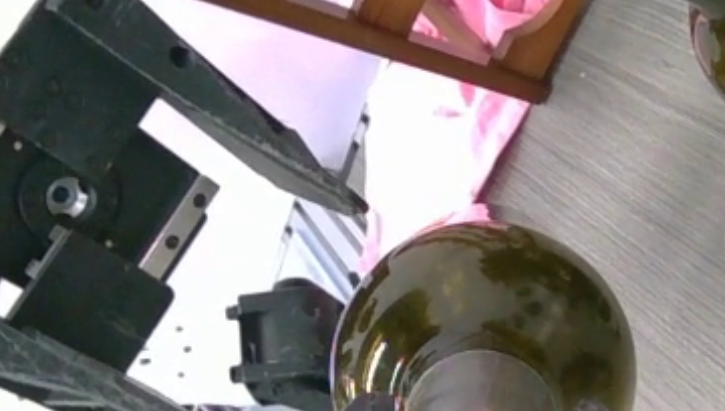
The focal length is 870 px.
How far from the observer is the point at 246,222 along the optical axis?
3.171 ft

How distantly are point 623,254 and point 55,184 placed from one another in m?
0.333

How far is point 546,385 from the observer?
0.511ft

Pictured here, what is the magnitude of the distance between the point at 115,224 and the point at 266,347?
0.283 meters

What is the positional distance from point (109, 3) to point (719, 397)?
34.6cm

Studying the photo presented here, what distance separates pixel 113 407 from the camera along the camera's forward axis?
297 millimetres

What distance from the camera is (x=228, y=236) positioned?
0.967 m

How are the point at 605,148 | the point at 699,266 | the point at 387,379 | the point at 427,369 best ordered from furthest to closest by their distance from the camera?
the point at 605,148, the point at 699,266, the point at 387,379, the point at 427,369

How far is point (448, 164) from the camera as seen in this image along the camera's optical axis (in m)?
0.696

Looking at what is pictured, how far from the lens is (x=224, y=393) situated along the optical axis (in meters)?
0.621

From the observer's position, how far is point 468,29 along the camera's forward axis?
0.628 meters

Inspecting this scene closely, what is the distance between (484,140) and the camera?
649 mm

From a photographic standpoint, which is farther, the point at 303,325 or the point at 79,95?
the point at 303,325

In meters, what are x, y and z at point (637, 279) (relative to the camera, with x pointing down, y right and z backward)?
(0.044, 0.167, -0.509)

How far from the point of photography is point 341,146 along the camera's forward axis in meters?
0.961

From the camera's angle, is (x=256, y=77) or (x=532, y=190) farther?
(x=256, y=77)

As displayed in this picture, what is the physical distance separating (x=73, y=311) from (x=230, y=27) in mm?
578

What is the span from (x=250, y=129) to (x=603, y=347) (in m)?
0.161

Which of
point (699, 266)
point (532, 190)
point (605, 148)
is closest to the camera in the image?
point (699, 266)

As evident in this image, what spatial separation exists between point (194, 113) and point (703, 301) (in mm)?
297

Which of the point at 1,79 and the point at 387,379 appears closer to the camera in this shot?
the point at 387,379

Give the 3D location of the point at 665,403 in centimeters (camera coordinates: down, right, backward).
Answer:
(11.3, 17.3, -47.2)

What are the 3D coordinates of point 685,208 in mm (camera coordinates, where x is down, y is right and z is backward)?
(1, 188, -487)
